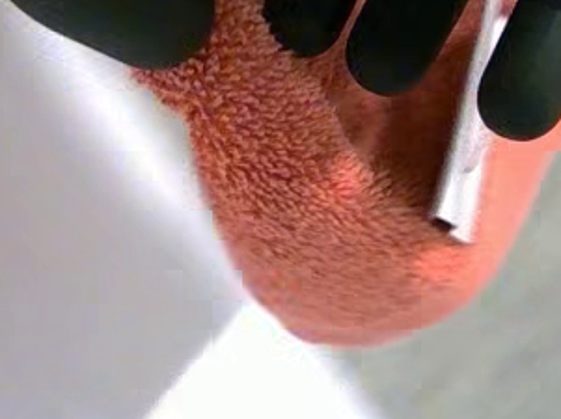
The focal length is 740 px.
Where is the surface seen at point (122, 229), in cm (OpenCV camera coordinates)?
(-10.0, 1.2, 47.2)

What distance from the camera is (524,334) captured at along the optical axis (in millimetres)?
600

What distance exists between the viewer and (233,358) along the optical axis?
49.8 centimetres

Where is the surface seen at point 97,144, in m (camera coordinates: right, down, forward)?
(-0.126, -0.046, 0.508)

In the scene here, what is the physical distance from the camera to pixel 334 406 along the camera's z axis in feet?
1.943

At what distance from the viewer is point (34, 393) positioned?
1.141 feet

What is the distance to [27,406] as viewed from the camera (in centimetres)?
34.2

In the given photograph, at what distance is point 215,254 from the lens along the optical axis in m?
0.561

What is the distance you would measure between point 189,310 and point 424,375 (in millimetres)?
237

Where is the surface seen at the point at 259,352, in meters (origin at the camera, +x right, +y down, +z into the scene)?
(-0.014, 0.099, 0.534)

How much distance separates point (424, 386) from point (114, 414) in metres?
0.325

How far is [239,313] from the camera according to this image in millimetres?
542

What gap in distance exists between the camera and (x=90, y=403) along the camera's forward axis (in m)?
0.369

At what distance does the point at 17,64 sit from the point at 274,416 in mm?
285

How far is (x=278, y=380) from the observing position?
0.535 meters
